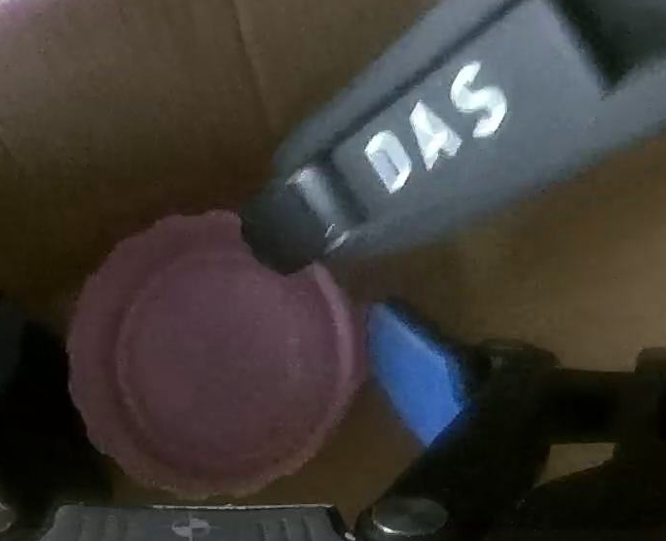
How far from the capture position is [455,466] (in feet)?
0.260

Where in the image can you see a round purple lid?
(216,356)

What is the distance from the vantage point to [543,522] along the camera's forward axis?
68mm

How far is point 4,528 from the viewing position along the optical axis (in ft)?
0.202

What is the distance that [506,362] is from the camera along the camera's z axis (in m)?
0.104

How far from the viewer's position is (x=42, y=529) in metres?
0.061

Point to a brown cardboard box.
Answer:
(192,40)
